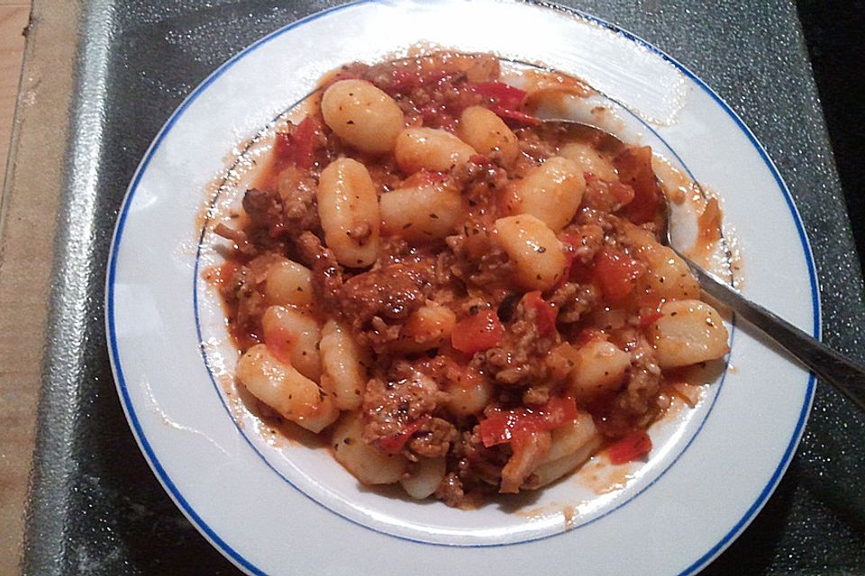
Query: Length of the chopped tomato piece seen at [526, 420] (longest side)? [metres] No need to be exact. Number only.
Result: 0.03
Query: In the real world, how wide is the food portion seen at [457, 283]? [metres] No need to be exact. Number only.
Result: 0.15
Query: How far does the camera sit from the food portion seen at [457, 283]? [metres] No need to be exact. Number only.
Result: 0.38
